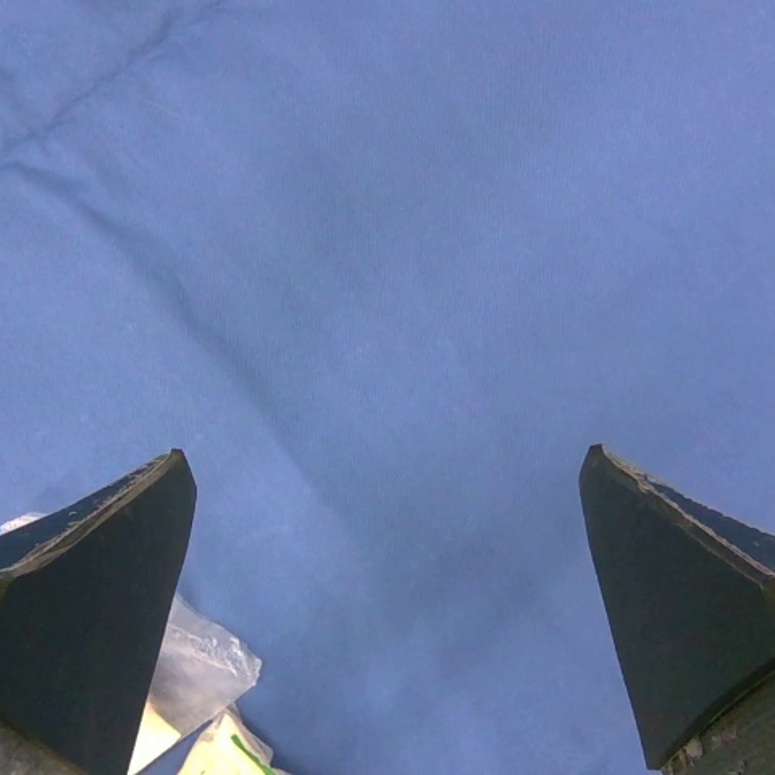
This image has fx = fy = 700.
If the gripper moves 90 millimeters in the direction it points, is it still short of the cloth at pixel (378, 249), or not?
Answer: yes
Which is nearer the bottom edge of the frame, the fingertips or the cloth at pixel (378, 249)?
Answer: the fingertips
